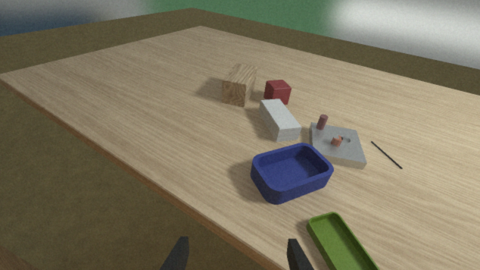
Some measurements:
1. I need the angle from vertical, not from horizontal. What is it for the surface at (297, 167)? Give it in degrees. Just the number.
90
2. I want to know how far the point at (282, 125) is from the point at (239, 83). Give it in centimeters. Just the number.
13.9
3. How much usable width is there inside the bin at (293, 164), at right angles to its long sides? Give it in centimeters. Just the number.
6.1
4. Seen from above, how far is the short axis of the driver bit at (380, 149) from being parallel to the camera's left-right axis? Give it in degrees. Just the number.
20
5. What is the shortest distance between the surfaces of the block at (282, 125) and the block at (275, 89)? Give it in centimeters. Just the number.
2.0
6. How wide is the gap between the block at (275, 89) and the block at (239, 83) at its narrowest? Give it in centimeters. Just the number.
3.3
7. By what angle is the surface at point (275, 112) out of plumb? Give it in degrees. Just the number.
90
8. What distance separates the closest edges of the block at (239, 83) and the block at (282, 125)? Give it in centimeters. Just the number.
3.6
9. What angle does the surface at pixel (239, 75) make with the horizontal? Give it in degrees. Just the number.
0
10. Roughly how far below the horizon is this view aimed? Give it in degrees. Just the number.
38
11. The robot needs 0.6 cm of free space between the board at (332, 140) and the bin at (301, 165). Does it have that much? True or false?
False
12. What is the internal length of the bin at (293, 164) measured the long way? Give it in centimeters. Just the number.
10.0
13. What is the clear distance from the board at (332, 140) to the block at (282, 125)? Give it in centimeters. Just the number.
2.3
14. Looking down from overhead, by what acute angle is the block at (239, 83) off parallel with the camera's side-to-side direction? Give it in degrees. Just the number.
74
